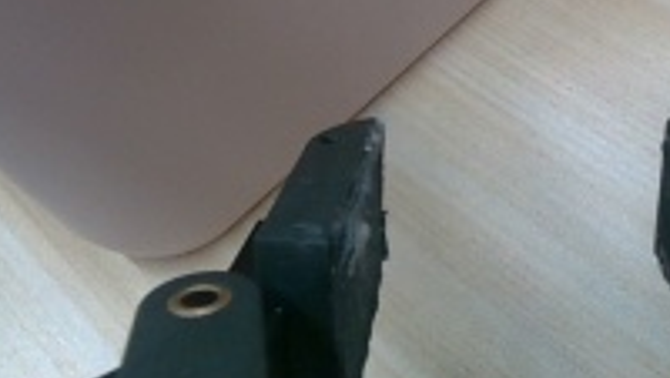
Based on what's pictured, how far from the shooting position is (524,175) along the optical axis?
16.3 cm

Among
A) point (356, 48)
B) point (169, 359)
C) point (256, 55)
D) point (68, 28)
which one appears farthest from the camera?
point (356, 48)

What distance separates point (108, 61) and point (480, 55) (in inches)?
3.90

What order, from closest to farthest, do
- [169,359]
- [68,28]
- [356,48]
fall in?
[169,359] < [68,28] < [356,48]

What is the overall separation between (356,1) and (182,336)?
0.092m

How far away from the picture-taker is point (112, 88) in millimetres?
115

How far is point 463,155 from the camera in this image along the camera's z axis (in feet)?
0.550

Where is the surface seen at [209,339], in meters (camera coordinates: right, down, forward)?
(-0.010, 0.013, 0.067)

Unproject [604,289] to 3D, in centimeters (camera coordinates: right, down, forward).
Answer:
(5.7, 2.1, 14.8)

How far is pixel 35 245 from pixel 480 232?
3.89 inches

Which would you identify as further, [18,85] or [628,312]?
[628,312]

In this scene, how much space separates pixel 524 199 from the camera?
0.526 feet

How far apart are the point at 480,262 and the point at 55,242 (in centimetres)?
9.5

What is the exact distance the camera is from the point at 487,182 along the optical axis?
164 mm

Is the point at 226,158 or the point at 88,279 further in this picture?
the point at 88,279

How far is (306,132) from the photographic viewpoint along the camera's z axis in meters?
0.160

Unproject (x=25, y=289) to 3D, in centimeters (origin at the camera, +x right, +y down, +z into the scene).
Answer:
(-6.5, 2.1, 17.1)

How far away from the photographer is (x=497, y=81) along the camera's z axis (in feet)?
0.576

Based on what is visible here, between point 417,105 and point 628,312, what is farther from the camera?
point 417,105

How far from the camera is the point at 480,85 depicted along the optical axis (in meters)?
0.176

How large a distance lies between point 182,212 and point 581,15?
110 millimetres

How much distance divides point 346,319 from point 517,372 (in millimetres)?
76

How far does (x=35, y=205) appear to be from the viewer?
182 mm
